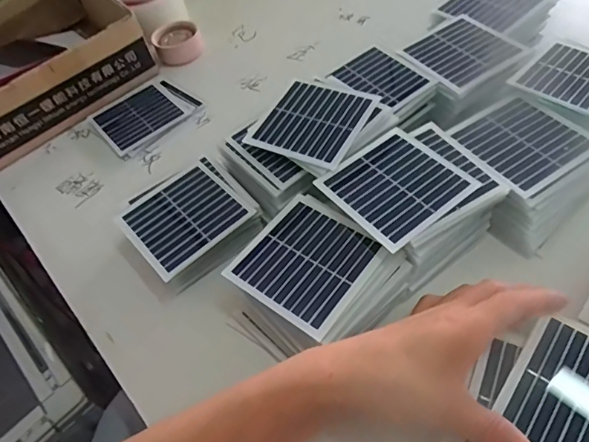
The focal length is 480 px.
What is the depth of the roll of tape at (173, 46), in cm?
60.8
